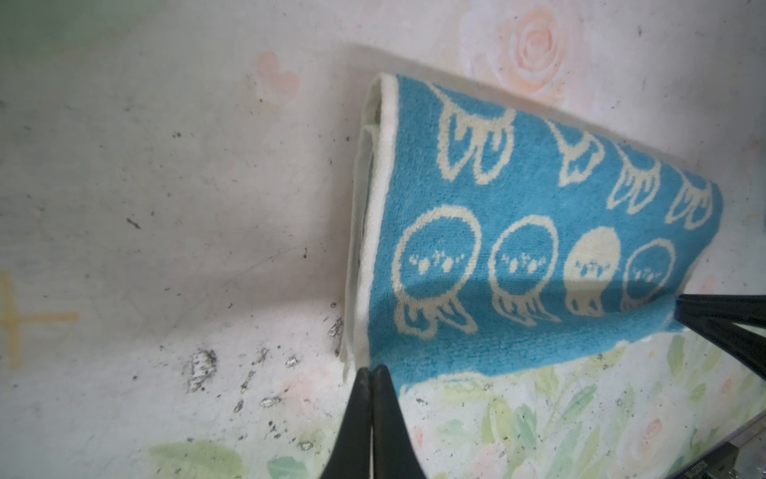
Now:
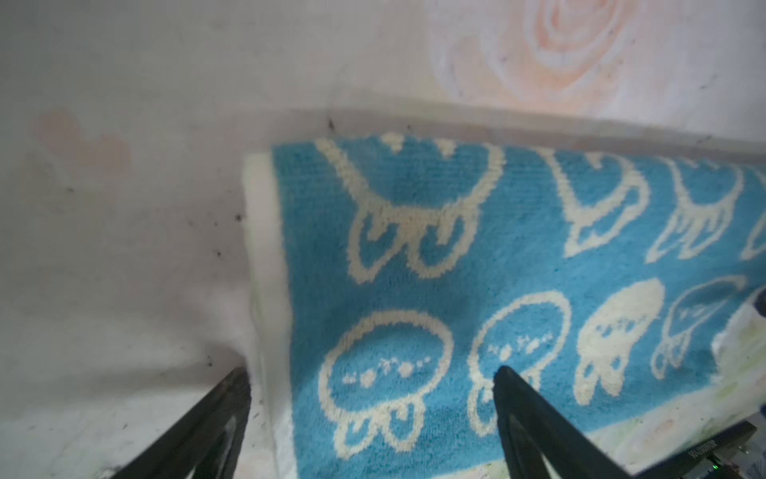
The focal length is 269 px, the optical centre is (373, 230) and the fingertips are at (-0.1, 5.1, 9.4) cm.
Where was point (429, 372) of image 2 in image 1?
[461, 269]
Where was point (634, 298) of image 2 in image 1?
[599, 242]
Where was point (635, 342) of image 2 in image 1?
[604, 290]
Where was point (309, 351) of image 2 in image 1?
[395, 221]
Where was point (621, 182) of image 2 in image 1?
[584, 135]
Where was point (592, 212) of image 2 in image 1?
[574, 150]
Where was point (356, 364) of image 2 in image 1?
[420, 248]
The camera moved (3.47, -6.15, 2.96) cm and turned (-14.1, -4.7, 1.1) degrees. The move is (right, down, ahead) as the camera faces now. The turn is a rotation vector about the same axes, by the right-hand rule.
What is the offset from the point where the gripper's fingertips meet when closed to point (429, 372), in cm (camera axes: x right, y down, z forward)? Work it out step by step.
In image 1: (461, 269)
Lens distortion: small
Without the rotation = (461, 269) rotated by (14.1, 4.7, -1.1) degrees = (486, 201)
Parallax in y = 201 - 372 = -171 px
Pixels from centre = 201 - 230 = -29 px
Depth = (focal length * move down - pixels from centre * move ahead) / parallax = (269 * (-6.15) - (-29) * 2.96) / (-171) = (-1654.35 - (-85.84)) / (-171) = -1568.51 / (-171) = 9.2 cm
Right of the camera: about 1.9 cm
Down from the camera: about 4.5 cm
Offset = (right, down, depth) - fingertips = (1.9, 4.5, 9.2) - (-0.1, 5.1, 9.4) = (2.0, -0.6, -0.2) cm
Between the fingers? yes
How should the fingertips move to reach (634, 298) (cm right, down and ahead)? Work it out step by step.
In image 1: (599, 242)
Lens distortion: small
Without the rotation = (599, 242) rotated by (14.1, 4.7, -1.1) degrees = (645, 168)
Parallax in y = 168 - 298 = -130 px
Pixels from centre = 168 - 230 = -62 px
Depth = (focal length * move down - pixels from centre * move ahead) / parallax = (269 * (-6.15) - (-62) * 2.96) / (-130) = (-1654.35 - (-183.52)) / (-130) = -1470.83 / (-130) = 11.3 cm
Right of the camera: about 11.0 cm
Down from the camera: about 2.7 cm
Offset = (right, down, depth) - fingertips = (11.0, 2.7, 11.3) - (-0.1, 5.1, 9.4) = (11.1, -2.4, 1.9) cm
Between the fingers? no
